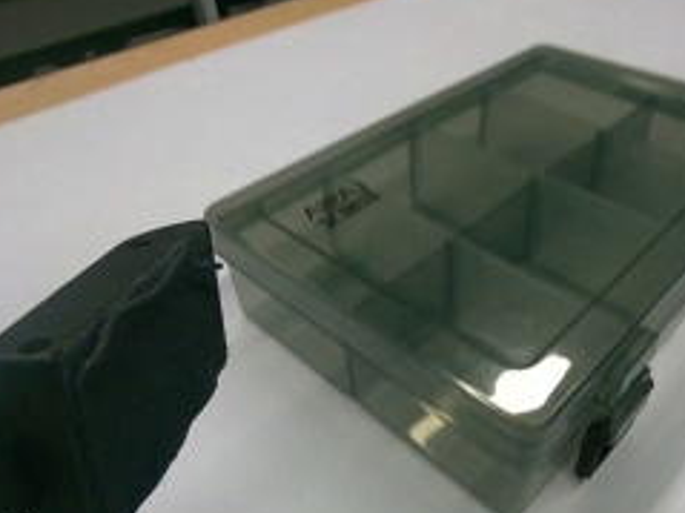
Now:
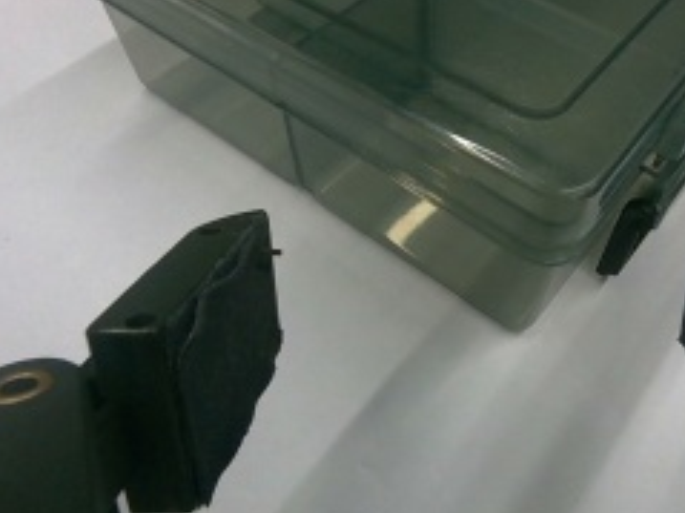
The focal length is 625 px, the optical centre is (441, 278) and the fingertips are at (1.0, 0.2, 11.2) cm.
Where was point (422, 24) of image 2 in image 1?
[446, 282]
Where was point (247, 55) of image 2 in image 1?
[319, 308]
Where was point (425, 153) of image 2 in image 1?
[434, 386]
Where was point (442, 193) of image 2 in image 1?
[448, 414]
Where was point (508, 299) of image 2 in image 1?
[502, 495]
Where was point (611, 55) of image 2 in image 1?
[574, 320]
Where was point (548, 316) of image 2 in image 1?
[534, 509]
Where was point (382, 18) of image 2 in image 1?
[416, 282]
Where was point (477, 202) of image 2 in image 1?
[470, 423]
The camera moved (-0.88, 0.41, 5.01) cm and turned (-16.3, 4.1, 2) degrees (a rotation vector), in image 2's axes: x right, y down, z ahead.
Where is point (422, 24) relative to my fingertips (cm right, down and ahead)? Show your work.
Match in image 1: (446, 282)
Lens distortion: small
Without the rotation = (446, 282) rotated by (16.3, -4.1, -2) degrees = (397, 100)
Shift in y = 100 − 24 = 76 px
Pixels from centre = 100 − 278 = -178 px
Depth = (focal length × move down − pixels from centre × move ahead) / shift = (625 × 0.41 − (-178) × 5.01) / 76 = (256.25 − (-891.78)) / 76 = 1148.03 / 76 = 15.1 cm
Right of the camera = (x − centre x) × depth / focal length = (422 − 441) × 15.1 / 625 = -0.5 cm
Down from the camera = (y − centre y) × depth / focal length = (24 − 278) × 15.1 / 625 = -6.1 cm
From the fingertips = (right, down, depth) − fingertips = (-0.5, -6.1, 15.1) − (1.0, 0.2, 11.2) = (-1.5, -6.3, 3.9) cm
Between the fingers? no
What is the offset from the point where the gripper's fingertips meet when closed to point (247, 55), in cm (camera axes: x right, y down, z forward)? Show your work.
Match in image 1: (319, 308)
Lens distortion: small
Without the rotation = (319, 308) rotated by (16.3, -4.1, -2) degrees = (266, 132)
Shift in y = 132 − 55 = 77 px
Pixels from centre = 132 − 278 = -146 px
Depth = (focal length × move down − pixels from centre × move ahead) / shift = (625 × 0.41 − (-146) × 5.01) / 77 = (256.25 − (-731.46)) / 77 = 987.71 / 77 = 12.8 cm
Right of the camera = (x − centre x) × depth / focal length = (247 − 441) × 12.8 / 625 = -4.0 cm
Down from the camera = (y − centre y) × depth / focal length = (55 − 278) × 12.8 / 625 = -4.6 cm
From the fingertips = (right, down, depth) − fingertips = (-4.0, -4.6, 12.8) − (1.0, 0.2, 11.2) = (-5.0, -4.8, 1.6) cm
Between the fingers? no
